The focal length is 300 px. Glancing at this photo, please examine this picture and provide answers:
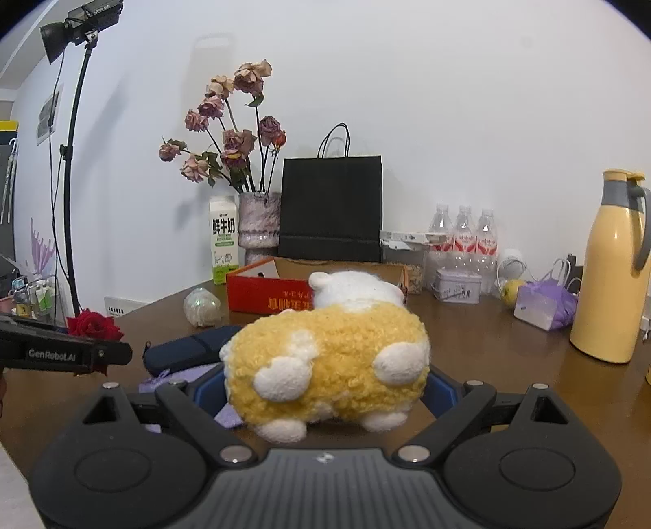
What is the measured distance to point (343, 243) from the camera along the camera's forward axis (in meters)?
0.71

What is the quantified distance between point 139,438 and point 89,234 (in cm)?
155.6

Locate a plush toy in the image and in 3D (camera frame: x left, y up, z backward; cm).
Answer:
[326,358], at (0.0, -2.3, -10.7)

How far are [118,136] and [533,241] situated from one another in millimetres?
1579

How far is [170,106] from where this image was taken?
2.802ft

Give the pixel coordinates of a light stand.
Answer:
(67,171)

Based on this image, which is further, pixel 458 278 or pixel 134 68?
pixel 134 68

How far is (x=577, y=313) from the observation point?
401 mm

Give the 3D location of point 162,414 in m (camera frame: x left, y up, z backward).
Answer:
(0.049, -0.036, -0.076)

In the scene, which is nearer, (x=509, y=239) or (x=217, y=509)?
(x=217, y=509)

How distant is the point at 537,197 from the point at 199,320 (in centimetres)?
86.5

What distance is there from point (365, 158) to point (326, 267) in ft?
0.91

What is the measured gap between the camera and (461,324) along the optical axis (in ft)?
1.69

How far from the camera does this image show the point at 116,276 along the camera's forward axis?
43.71 inches

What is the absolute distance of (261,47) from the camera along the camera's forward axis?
72.9 centimetres

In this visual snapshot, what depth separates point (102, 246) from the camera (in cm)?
109.8

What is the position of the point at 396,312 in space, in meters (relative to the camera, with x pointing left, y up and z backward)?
(-0.028, -0.008, -0.119)

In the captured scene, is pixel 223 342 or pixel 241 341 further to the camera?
pixel 223 342

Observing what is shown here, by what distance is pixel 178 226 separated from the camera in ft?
3.15
